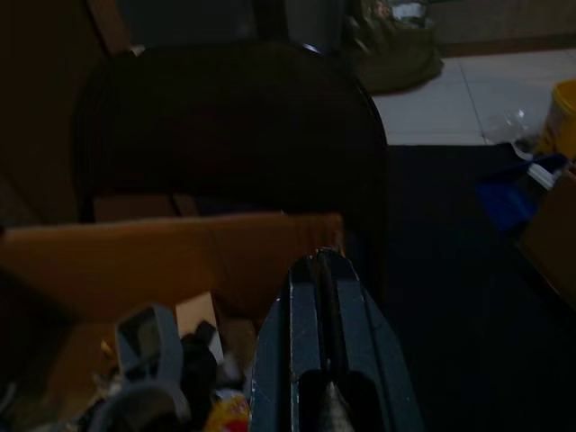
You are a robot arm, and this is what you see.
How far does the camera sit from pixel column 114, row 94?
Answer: Roughly 0.443 m.
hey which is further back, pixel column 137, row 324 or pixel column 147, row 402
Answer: Pixel column 137, row 324.
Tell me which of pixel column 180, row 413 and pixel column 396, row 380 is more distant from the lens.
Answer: Pixel column 180, row 413.
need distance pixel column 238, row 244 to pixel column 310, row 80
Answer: Roughly 0.188 m.
